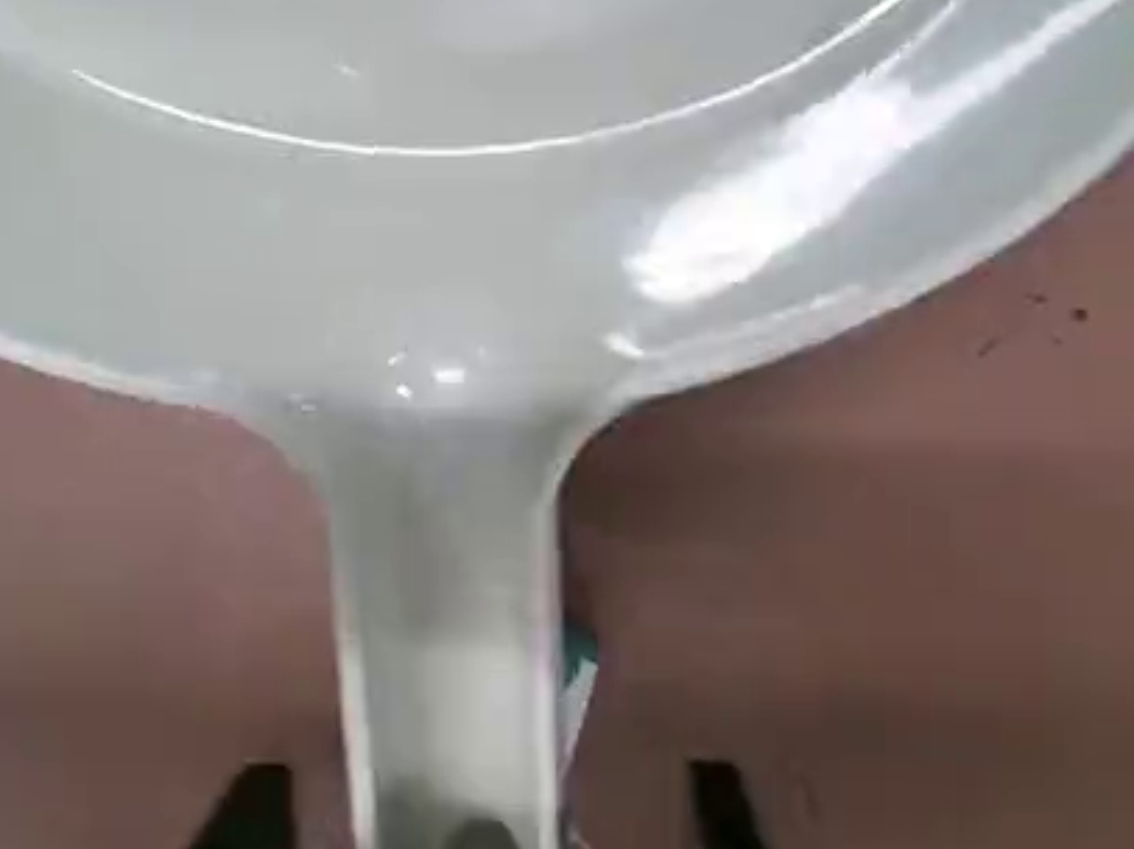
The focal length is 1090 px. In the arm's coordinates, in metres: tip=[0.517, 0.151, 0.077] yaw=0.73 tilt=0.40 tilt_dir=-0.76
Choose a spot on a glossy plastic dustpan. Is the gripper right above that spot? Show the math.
Glossy plastic dustpan: pixel (501, 113)
Spot straight below the gripper: (498, 719)
Offset right in the image ≈ 0.003 m
Offset up in the image ≈ 0.080 m
Image right, in the arm's axes = (cos(yaw), sin(yaw)) = (cos(0.73), sin(0.73)) = (0.745, 0.667)
Image up, in the arm's axes = (-sin(yaw), cos(yaw)) = (-0.667, 0.745)
Move = offset right × image right + offset up × image up = 0.003 × (0.745, 0.667) + 0.080 × (-0.667, 0.745) = (-0.051, 0.062) m
New position = tip + move = (0.517, 0.151) + (-0.051, 0.062) = (0.466, 0.213) m
Distance to move = √((-0.051)² + 0.062²) = 0.080 m
Lined up (within 0.02 m)? 0.080 ≥ 0.02, so no
